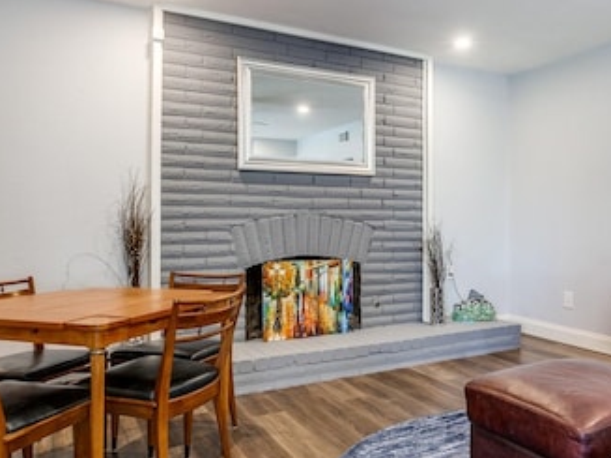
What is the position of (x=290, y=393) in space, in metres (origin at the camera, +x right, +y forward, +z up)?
(-0.07, 3.41, -1.01)

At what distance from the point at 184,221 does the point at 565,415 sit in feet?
9.17

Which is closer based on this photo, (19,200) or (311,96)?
(19,200)

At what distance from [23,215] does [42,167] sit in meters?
0.31

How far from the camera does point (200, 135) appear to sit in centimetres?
387

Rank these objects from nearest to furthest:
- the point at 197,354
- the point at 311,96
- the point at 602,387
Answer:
the point at 602,387 → the point at 197,354 → the point at 311,96

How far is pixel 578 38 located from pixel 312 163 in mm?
2264

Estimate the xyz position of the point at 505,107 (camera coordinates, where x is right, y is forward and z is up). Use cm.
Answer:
(193, 496, 117)

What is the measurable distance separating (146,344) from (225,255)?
1259mm

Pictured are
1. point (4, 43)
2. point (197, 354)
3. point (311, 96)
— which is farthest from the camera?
point (311, 96)

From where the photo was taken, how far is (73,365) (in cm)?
258

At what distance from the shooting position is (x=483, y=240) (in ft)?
16.0

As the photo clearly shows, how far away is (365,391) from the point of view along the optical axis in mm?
3383

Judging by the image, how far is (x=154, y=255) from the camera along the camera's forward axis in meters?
3.73

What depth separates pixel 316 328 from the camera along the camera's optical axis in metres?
4.21

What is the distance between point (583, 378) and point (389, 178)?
2.71 m

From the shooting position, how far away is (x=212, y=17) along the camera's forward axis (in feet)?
12.6

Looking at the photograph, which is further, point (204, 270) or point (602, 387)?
point (204, 270)

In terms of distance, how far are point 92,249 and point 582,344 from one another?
372 cm

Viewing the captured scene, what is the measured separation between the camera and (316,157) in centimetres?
417

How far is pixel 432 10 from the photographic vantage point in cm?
350

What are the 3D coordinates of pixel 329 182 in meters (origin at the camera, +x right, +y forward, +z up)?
(0.21, 4.25, 0.37)

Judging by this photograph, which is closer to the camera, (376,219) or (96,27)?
(96,27)
